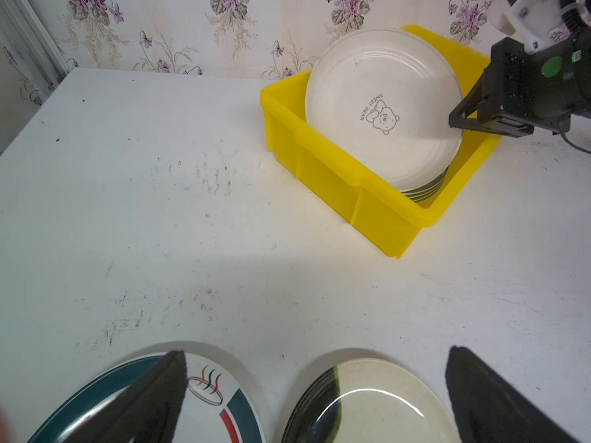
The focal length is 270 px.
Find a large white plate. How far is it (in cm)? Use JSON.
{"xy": [383, 94], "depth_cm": 35.6}
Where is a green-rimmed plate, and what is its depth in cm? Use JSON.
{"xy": [218, 421], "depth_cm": 21.7}
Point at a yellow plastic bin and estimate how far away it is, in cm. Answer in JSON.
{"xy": [361, 197], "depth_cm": 28.7}
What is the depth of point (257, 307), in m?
0.275
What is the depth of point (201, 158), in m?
0.385
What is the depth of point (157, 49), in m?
0.493
